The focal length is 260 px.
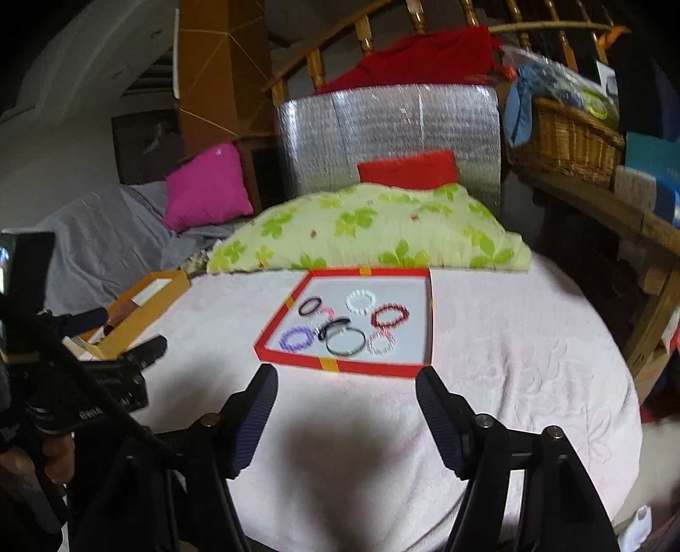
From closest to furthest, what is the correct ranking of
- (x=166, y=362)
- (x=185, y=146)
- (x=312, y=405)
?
(x=312, y=405) < (x=166, y=362) < (x=185, y=146)

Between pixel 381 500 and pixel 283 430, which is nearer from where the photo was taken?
pixel 381 500

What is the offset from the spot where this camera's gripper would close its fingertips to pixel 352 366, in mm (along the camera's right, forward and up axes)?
(9, 214, -54)

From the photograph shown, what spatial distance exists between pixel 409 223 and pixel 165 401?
2.038 ft

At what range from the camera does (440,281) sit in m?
0.535

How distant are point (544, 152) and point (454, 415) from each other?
0.779m

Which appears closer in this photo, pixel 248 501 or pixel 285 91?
pixel 248 501

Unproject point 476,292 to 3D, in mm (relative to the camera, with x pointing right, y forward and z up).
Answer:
(269, 485, 13)

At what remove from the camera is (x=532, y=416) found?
0.794 ft

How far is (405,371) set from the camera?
32.5 centimetres

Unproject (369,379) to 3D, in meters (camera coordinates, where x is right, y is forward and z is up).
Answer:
(0.034, 0.341, -0.109)

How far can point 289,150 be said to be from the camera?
3.592ft

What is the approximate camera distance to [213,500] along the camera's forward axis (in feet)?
0.146

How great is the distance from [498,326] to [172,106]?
5443 mm

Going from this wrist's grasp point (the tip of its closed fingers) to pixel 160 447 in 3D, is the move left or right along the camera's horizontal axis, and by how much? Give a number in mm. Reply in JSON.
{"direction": "left", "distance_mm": 60}

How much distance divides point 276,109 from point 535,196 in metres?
1.251

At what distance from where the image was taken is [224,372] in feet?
1.266

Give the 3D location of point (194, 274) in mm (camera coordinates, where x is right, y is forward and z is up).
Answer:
(-487, 747, 79)

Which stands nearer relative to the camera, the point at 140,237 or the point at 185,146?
the point at 140,237

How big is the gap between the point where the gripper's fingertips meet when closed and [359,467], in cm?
18.5

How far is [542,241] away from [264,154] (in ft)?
4.449

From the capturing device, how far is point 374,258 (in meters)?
0.601

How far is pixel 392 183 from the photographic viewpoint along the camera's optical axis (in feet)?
3.188

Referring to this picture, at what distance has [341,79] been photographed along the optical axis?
83.8cm

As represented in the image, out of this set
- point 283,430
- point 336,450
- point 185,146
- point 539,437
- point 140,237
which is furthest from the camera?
point 185,146

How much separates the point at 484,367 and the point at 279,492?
314 mm

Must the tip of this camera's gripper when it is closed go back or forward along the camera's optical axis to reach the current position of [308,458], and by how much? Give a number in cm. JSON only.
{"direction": "forward", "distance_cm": 12.8}
